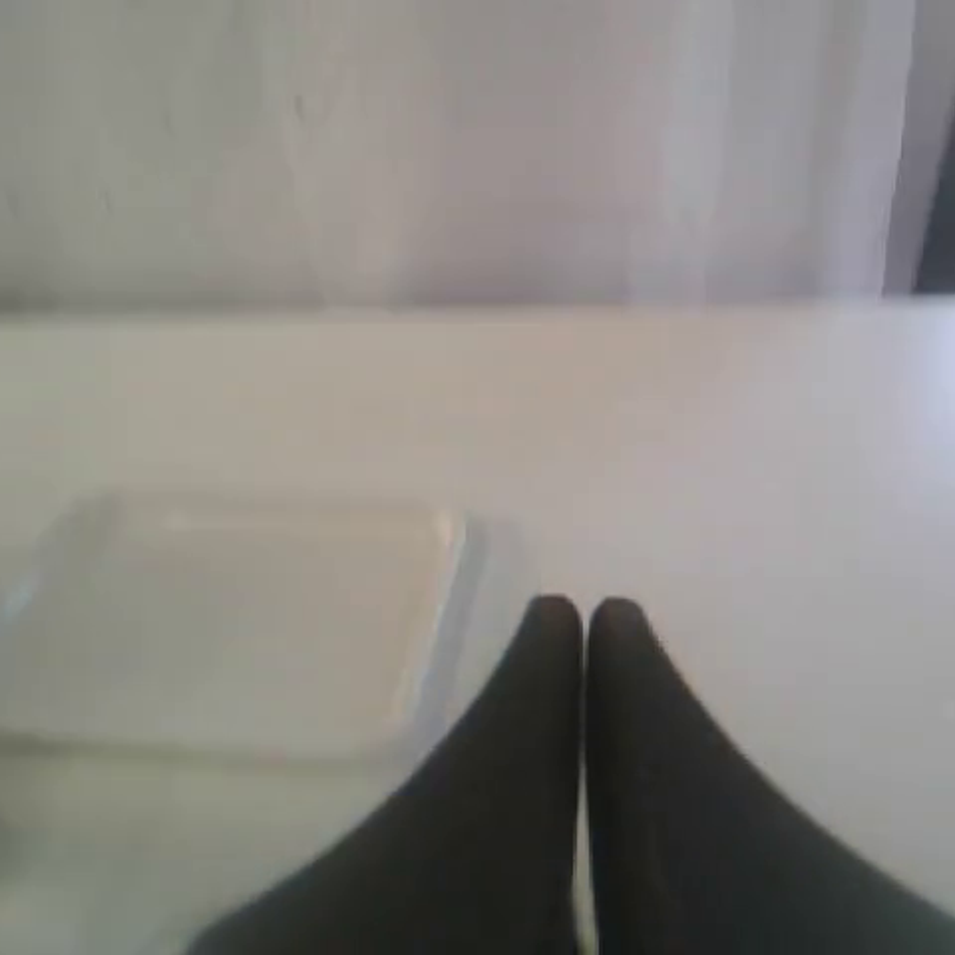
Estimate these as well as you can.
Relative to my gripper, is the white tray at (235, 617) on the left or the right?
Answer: left
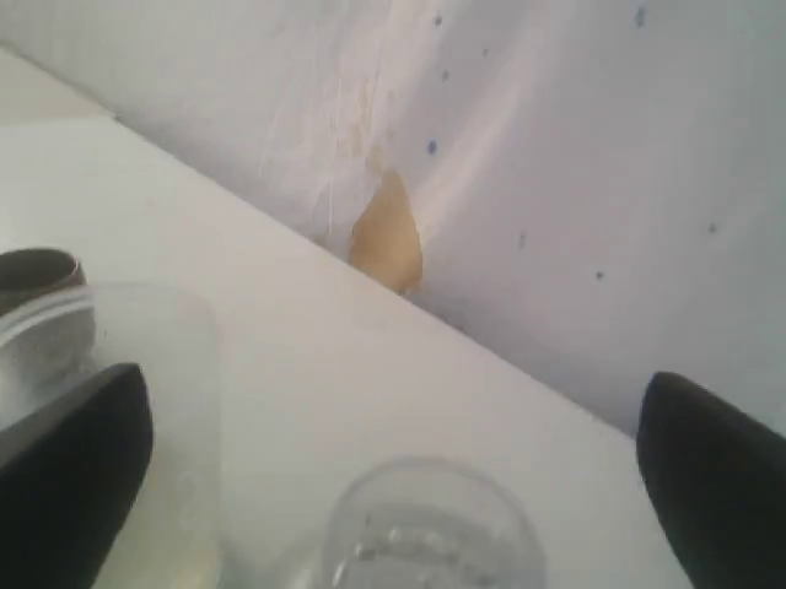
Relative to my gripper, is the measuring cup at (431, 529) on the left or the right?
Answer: right
